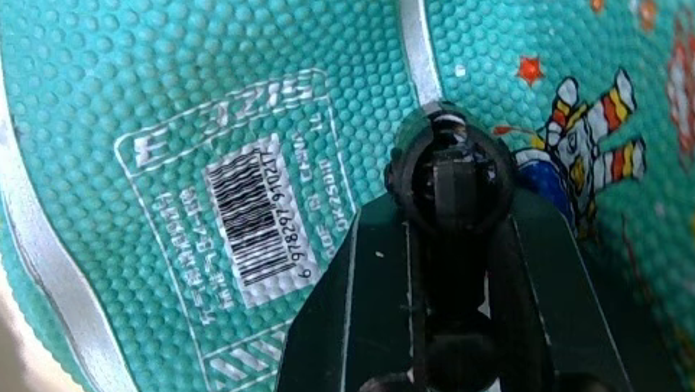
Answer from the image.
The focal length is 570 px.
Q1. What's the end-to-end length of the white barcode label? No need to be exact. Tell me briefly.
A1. Roughly 1 in.

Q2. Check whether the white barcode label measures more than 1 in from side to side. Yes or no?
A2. No

